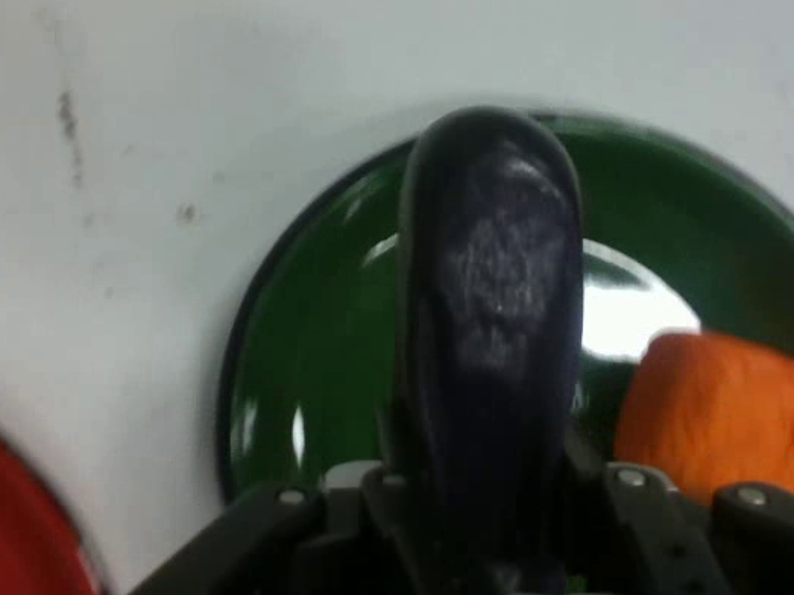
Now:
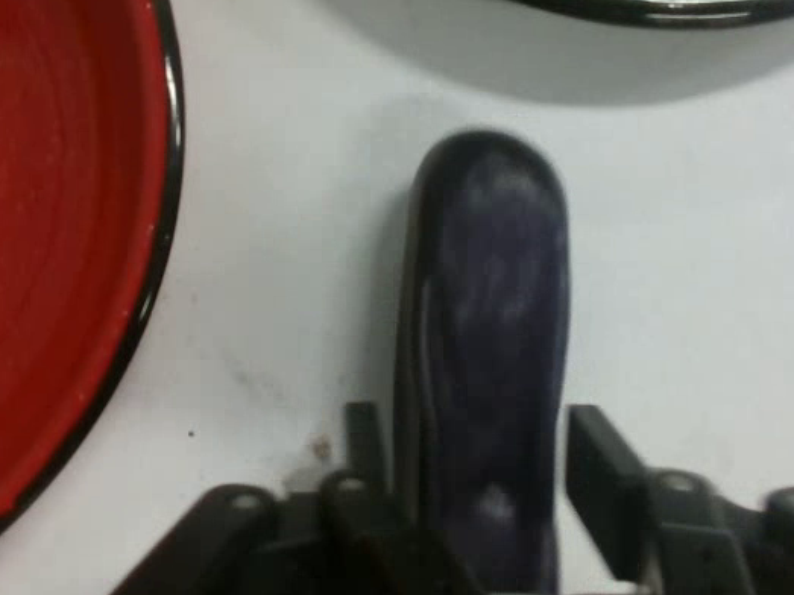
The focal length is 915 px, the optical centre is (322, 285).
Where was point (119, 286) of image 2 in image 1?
out of view
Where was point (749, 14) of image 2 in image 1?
out of view
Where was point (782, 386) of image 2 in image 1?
out of view
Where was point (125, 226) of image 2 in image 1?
out of view
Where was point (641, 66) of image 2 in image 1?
out of view
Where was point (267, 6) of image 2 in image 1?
out of view
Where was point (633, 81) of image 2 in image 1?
out of view
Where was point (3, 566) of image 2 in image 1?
out of view
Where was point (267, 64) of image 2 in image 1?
out of view
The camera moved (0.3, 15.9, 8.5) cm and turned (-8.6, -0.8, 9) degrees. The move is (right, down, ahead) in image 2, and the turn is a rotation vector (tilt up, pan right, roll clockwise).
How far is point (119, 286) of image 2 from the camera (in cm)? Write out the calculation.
In image 1: out of view, so can't triangulate
Estimated depth ≈ 21.5 cm
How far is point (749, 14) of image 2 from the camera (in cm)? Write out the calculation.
In image 1: out of view, so can't triangulate
Estimated depth ≈ 21.3 cm
